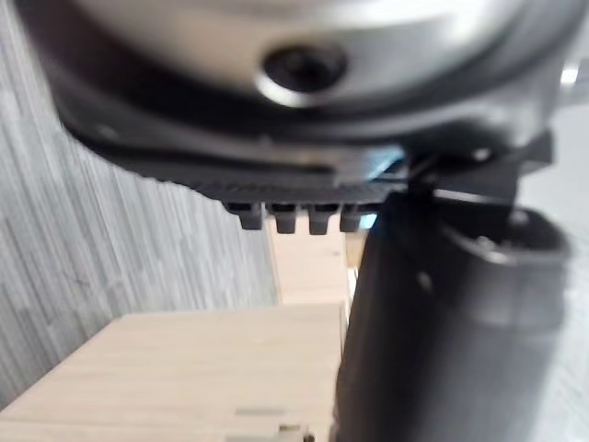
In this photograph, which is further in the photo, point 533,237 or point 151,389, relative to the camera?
point 151,389

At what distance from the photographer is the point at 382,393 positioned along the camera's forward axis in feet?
0.19

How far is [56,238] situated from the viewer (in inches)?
27.87

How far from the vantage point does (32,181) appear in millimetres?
655

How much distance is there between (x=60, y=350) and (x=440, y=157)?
972 millimetres

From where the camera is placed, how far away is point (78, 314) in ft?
2.47

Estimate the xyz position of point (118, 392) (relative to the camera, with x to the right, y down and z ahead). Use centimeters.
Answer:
(-37.0, 30.4, 54.0)

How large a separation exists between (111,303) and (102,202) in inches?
12.41

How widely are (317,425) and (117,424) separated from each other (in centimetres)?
35.4

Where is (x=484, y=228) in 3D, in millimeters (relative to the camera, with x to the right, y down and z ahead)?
(32, -2, 49)

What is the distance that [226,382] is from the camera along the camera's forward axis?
1.729ft

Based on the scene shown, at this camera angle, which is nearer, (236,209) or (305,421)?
(236,209)

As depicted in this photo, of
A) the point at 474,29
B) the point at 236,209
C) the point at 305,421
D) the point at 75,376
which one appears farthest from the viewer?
the point at 75,376

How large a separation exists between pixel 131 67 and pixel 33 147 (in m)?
0.91

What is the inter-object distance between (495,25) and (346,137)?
2.4 cm

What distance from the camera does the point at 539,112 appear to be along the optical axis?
0.04 meters

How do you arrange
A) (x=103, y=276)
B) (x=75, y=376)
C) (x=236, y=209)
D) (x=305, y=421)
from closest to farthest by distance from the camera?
(x=236, y=209) → (x=305, y=421) → (x=75, y=376) → (x=103, y=276)

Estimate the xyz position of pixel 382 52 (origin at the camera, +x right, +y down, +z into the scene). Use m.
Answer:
(0.011, -0.026, 0.038)

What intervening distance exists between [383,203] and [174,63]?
0.149ft

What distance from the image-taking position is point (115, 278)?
87.4 centimetres

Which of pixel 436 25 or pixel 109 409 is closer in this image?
pixel 436 25

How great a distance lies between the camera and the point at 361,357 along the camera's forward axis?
0.06m

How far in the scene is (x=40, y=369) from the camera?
2.125 feet
